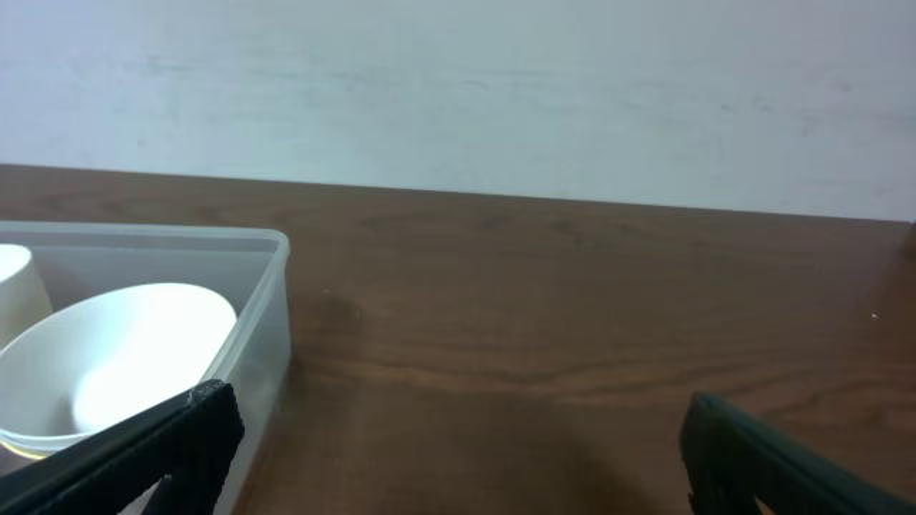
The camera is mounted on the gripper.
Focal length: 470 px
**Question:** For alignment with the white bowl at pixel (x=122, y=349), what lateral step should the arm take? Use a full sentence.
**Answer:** The left-right offset of the white bowl at pixel (x=122, y=349) with respect to the end effector is 20.0 centimeters left.

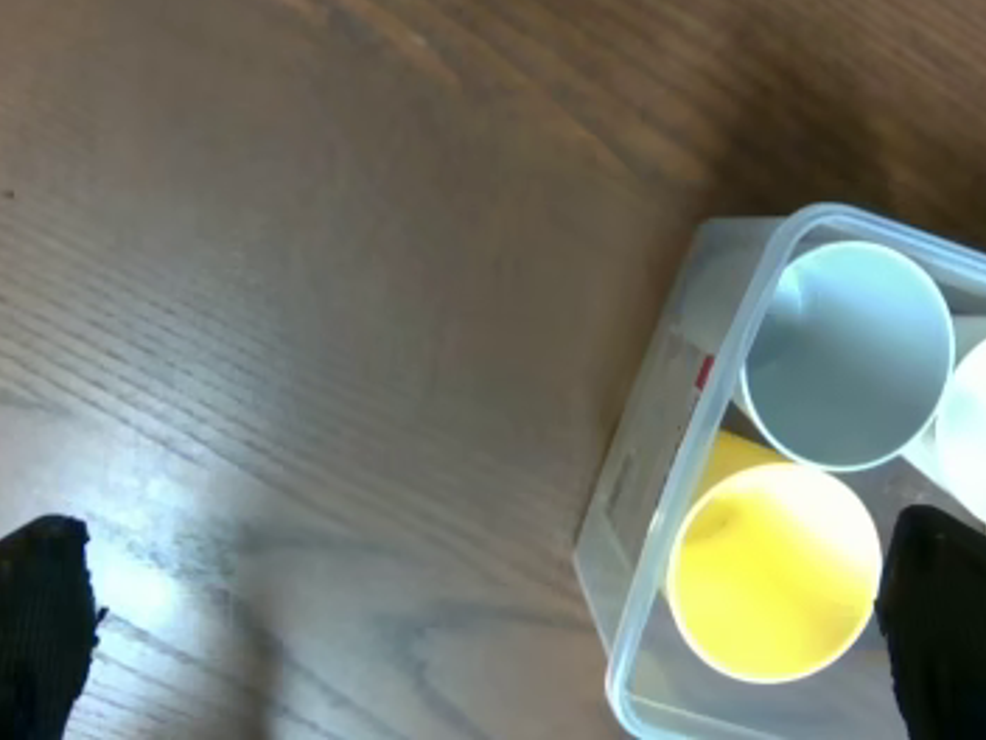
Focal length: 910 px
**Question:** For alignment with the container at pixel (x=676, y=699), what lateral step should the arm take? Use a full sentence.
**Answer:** The left-right offset of the container at pixel (x=676, y=699) with respect to the end effector is 7.2 centimeters right.

